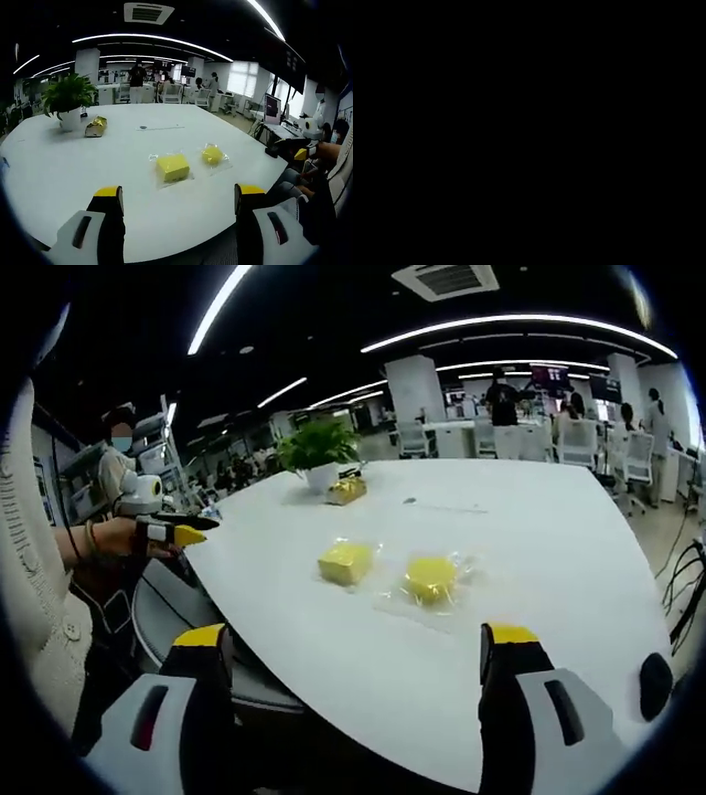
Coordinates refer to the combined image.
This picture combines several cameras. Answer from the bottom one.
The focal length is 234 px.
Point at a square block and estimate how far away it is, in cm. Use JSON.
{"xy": [345, 562], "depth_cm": 41.9}
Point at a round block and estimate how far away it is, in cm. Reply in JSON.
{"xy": [431, 579], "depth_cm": 33.4}
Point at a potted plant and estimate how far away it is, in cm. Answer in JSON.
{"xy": [320, 447], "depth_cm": 91.8}
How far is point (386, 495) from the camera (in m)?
0.82
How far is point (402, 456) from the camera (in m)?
3.64
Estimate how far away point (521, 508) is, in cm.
50.3
